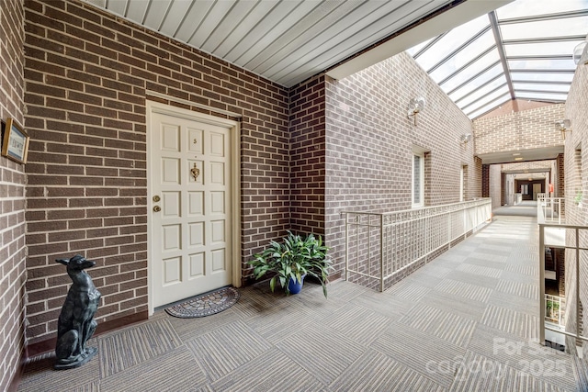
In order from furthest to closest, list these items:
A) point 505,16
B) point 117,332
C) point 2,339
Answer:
point 505,16 > point 117,332 > point 2,339

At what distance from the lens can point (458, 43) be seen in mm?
4059

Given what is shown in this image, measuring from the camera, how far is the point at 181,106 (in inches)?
87.8

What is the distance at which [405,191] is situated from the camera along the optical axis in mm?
4359

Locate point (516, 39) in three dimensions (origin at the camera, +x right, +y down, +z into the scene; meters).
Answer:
(4.08, -2.87, 4.11)

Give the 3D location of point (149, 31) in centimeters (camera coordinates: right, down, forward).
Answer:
(-128, -145, 198)

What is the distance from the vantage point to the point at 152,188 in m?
2.10

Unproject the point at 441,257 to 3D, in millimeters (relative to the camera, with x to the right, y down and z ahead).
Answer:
(2520, 1052, 3834)

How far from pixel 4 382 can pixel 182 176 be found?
5.44 feet

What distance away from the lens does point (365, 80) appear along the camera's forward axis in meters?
3.30

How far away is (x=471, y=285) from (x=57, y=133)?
4.28 meters

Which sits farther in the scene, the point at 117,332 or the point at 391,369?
the point at 117,332

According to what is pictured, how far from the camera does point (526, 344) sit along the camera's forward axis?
64.3 inches

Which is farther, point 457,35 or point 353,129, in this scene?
point 457,35

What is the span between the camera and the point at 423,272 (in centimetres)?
316

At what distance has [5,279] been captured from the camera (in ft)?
3.73

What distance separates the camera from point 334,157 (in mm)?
2807

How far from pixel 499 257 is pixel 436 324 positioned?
2.94 m

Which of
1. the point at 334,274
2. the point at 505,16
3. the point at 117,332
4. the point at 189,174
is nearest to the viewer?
the point at 117,332

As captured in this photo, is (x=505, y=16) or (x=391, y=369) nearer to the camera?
(x=391, y=369)

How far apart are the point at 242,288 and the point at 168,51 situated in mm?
2547

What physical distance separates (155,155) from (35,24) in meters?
1.08

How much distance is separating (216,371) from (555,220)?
909cm
